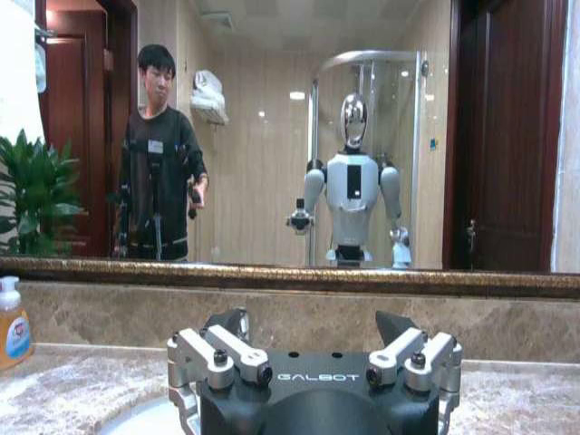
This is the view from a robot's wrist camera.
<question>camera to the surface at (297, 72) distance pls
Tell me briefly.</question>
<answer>The distance from the camera to the surface at (297, 72) is 109 in.</answer>
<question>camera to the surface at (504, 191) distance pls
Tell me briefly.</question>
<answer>The distance from the camera to the surface at (504, 191) is 42 in.</answer>
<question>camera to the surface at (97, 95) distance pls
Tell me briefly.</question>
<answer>The distance from the camera to the surface at (97, 95) is 73 in.</answer>
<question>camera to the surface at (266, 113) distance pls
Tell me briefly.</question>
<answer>The distance from the camera to the surface at (266, 113) is 110 in.</answer>
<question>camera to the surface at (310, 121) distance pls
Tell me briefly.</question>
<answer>The distance from the camera to the surface at (310, 121) is 109 in.</answer>
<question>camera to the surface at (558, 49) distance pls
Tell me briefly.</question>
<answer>The distance from the camera to the surface at (558, 49) is 36 in.</answer>
